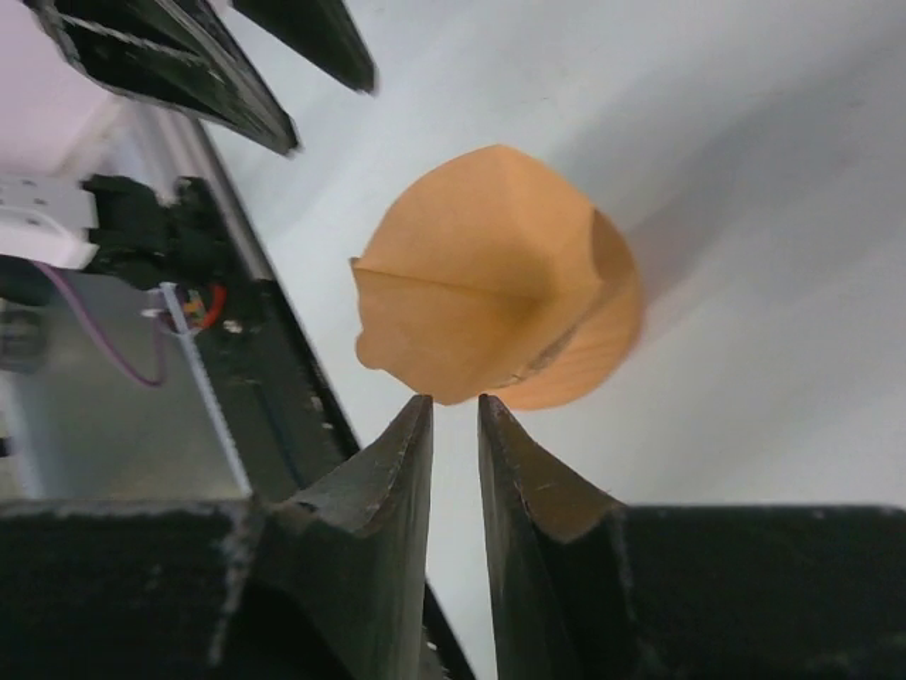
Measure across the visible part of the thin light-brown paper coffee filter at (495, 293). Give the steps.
Physical size ~ 13.1 cm
Edge pixels: (385, 217), (609, 373)
Apparent size = sqrt((609 - 385)**2 + (373 - 217)**2) = 273 px
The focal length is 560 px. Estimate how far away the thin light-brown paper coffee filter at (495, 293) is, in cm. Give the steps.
Distance from the camera = focal length * physical size / apparent size = 560 * 13.1 / 273 = 26.9 cm
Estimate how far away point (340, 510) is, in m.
0.075
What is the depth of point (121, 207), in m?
0.482
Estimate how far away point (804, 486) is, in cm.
35.4
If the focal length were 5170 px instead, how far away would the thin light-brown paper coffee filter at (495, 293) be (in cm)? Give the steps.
Distance from the camera = focal length * physical size / apparent size = 5170 * 13.1 / 273 = 248.1 cm
